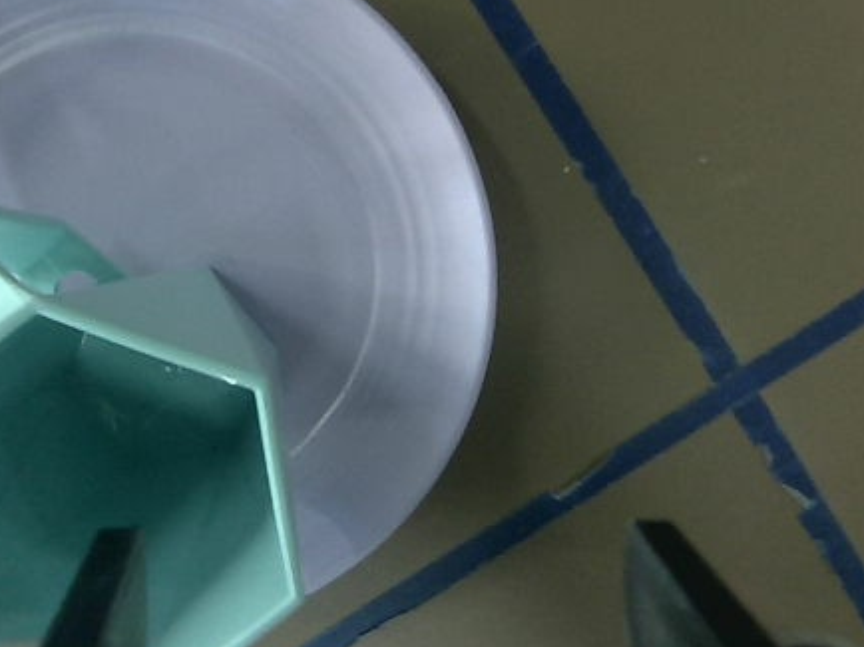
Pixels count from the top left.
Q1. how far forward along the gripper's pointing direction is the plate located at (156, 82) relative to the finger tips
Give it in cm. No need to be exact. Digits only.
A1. 13

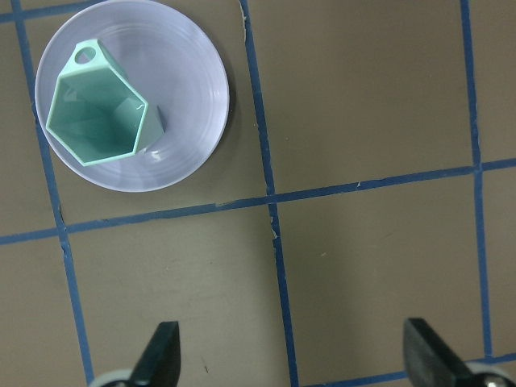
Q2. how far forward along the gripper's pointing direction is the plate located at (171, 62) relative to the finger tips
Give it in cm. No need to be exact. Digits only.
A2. 28

